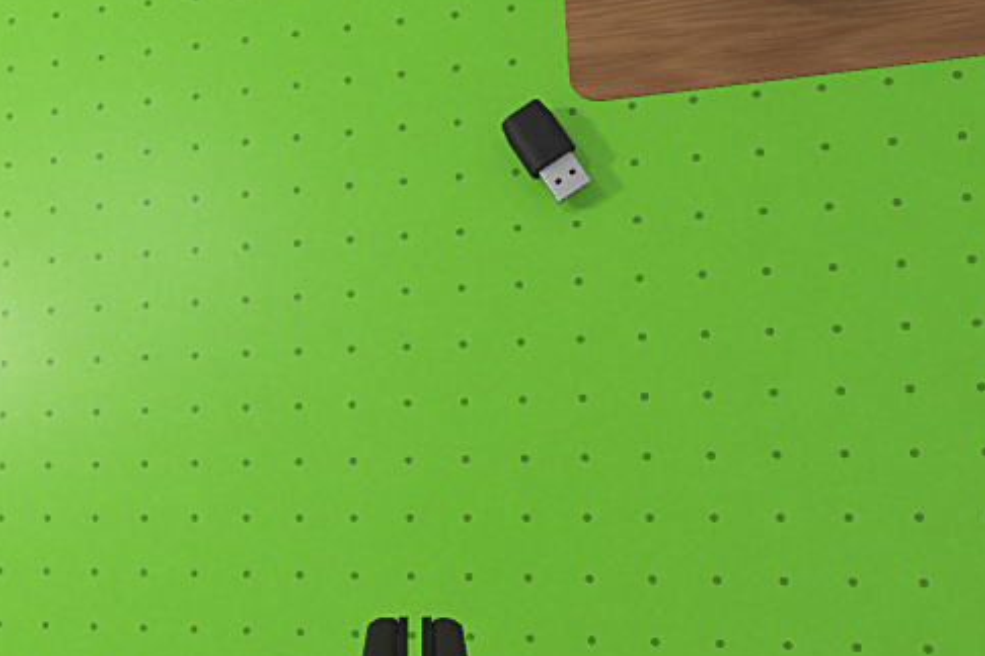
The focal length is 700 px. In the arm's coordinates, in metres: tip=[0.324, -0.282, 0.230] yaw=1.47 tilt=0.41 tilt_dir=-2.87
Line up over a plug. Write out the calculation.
Plug: pixel (546, 150)
Where the gripper would land: (477, 524)
Gap right in the picture ≈ 0.022 m
Gap up in the picture ≈ 0.121 m
Picture right, in the arm's axes = (cos(yaw), sin(yaw)) = (cos(1.47), sin(1.47)) = (0.101, 0.995)
Picture up, in the arm's axes = (-sin(yaw), cos(yaw)) = (-0.995, 0.101)
Move = gap right * picture right + gap up * picture up = 0.022 * (0.101, 0.995) + 0.121 * (-0.995, 0.101) = (-0.118, 0.034) m
Goal = tip + move = (0.324, -0.282) + (-0.118, 0.034) = (0.206, -0.248) m
Length of the move = sqrt((-0.118)^2 + 0.034^2) = 0.123 m
Lined up before moving (within 0.02 m)? 0.123 >= 0.02, so no
